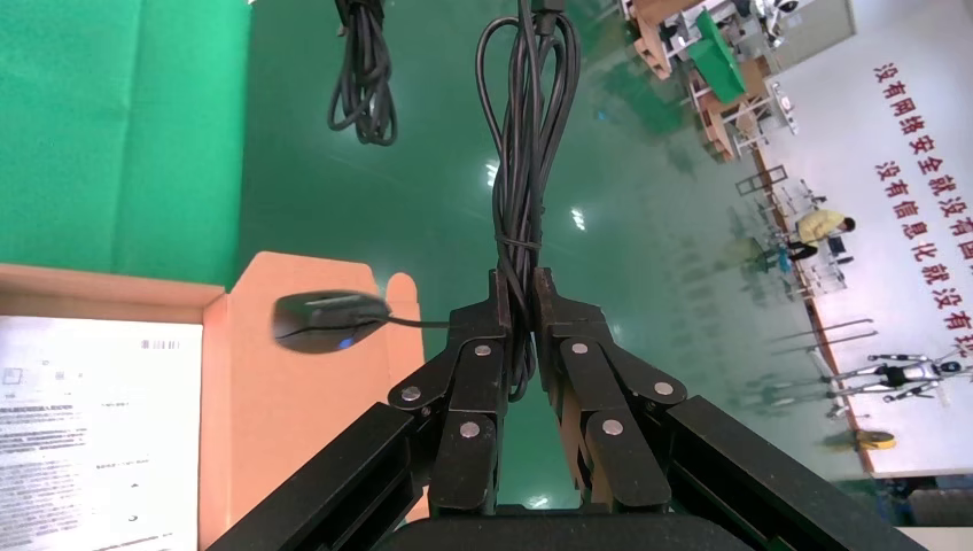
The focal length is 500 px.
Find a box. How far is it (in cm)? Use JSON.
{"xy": [285, 396], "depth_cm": 46.9}
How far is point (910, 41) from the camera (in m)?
3.98
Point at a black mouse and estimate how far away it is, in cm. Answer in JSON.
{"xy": [326, 320], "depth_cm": 51.9}
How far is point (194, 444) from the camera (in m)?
0.46
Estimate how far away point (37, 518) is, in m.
0.37
